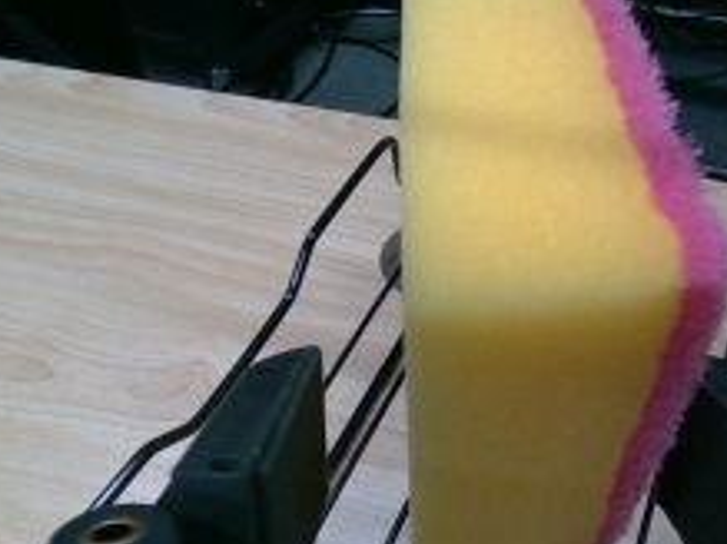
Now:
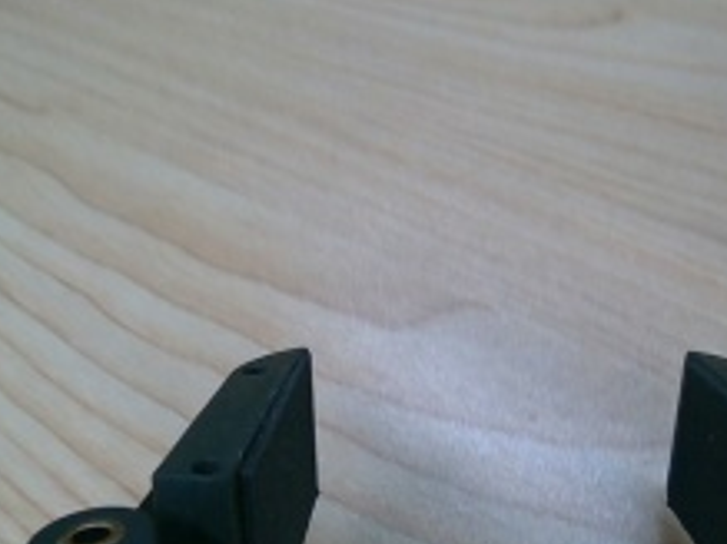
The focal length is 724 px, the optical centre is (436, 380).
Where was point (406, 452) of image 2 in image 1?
out of view
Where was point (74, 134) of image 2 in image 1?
out of view
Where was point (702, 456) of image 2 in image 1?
on the gripper
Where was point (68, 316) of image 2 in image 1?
out of view
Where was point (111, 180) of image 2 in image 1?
out of view
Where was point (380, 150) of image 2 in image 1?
out of view
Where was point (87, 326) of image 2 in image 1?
out of view
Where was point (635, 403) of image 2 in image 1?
out of view
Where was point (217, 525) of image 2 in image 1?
on the gripper
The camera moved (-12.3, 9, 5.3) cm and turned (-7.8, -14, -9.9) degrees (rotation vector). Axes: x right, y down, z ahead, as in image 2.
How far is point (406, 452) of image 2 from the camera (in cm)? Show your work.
In image 1: out of view, so can't triangulate
Depth by eye ≈ 12.4 cm
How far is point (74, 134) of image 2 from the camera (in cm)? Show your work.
In image 1: out of view, so can't triangulate
Depth by eye ≈ 18.4 cm
